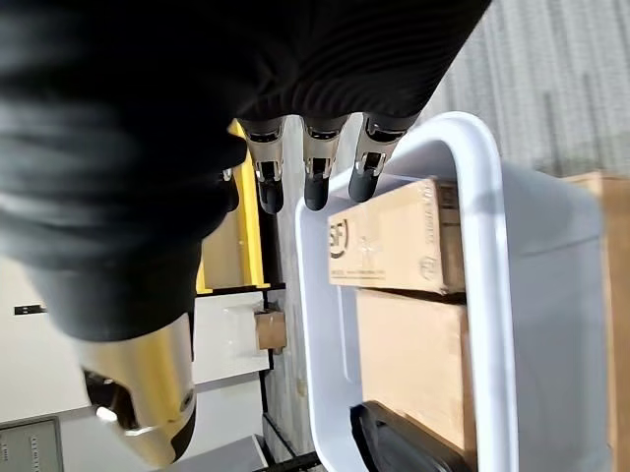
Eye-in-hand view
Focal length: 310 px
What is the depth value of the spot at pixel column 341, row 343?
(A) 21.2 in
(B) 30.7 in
A

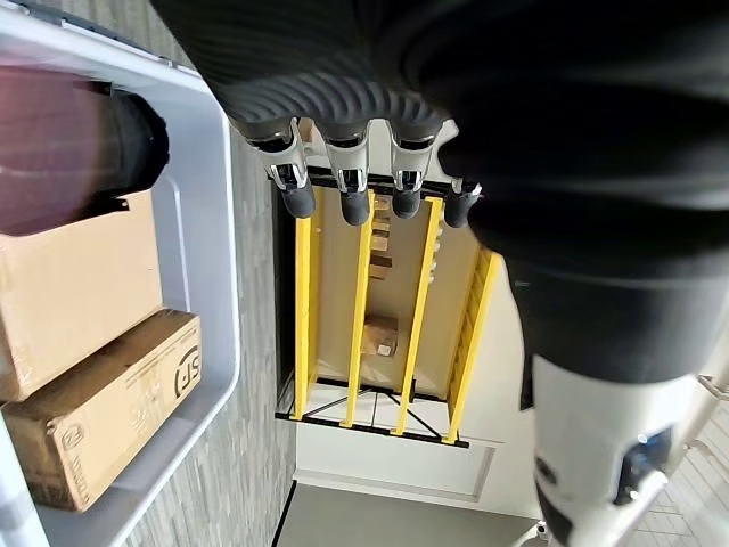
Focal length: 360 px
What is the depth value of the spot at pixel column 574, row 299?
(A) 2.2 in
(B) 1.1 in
A

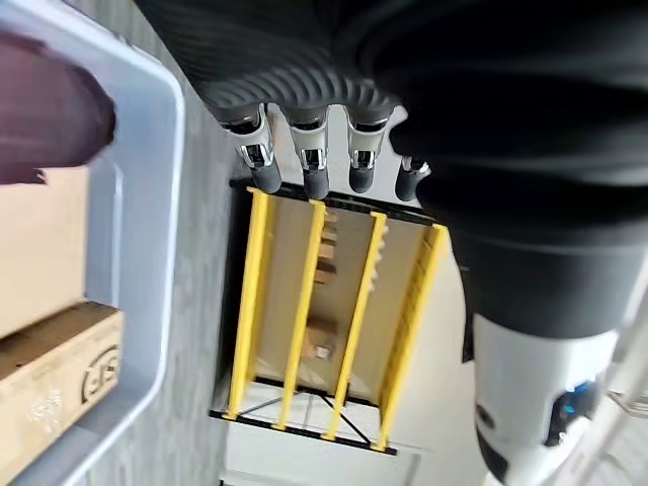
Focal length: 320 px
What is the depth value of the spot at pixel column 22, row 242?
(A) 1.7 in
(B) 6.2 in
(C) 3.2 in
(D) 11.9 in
D

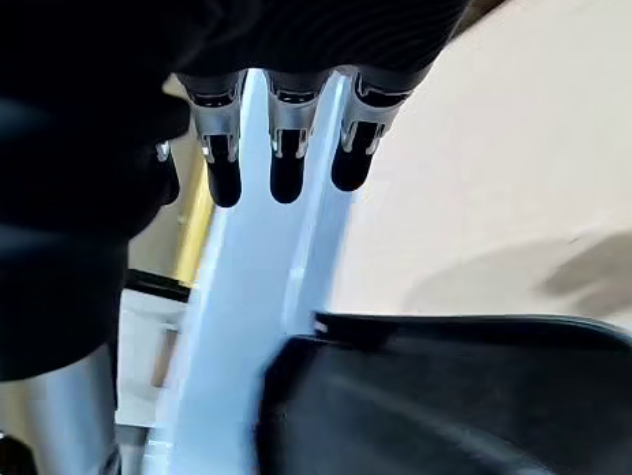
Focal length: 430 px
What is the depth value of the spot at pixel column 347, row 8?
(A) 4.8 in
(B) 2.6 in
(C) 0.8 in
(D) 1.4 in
B

